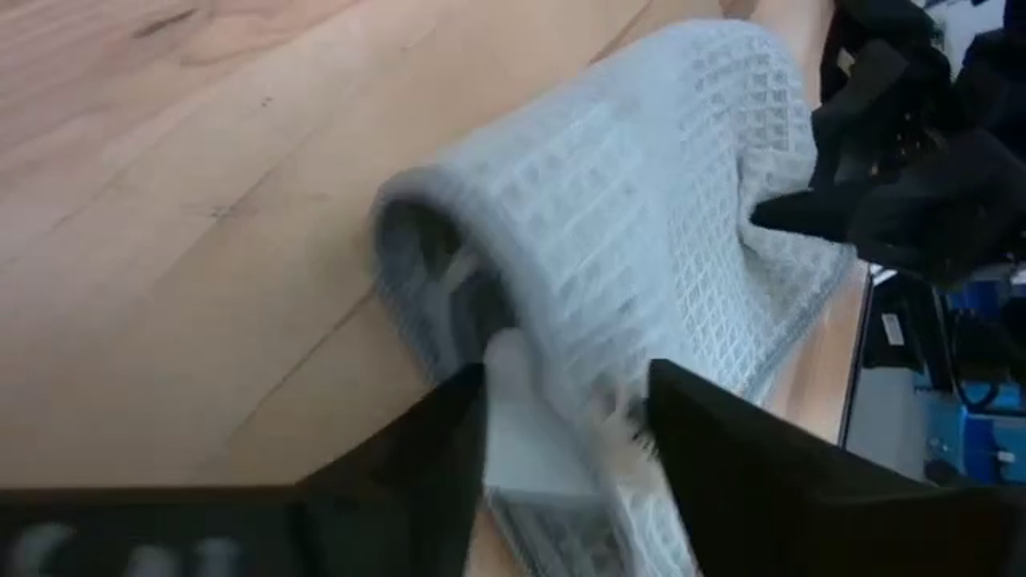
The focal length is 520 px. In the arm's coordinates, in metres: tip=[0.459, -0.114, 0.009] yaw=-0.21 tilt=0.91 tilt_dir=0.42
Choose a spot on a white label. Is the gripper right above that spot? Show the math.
White label: pixel (537, 420)
Where the gripper would land: (545, 383)
Offset right in the image: about 0.004 m
Offset up in the image: about -0.008 m
Image right, in the arm's axes = (cos(yaw), sin(yaw)) = (cos(-0.21), sin(-0.21)) = (0.978, -0.208)
Image up, in the arm's axes = (-sin(yaw), cos(yaw)) = (0.208, 0.978)
Move = offset right * image right + offset up * image up = 0.004 * (0.978, -0.208) + (-0.008) * (0.208, 0.978) = (0.002, -0.009) m
New position = tip + move = (0.459, -0.114) + (0.002, -0.009) = (0.461, -0.123) m
Length of the move = sqrt(0.002^2 + (-0.009)^2) = 0.009 m
Lined up (within 0.02 m)? 0.009 < 0.02, so yes
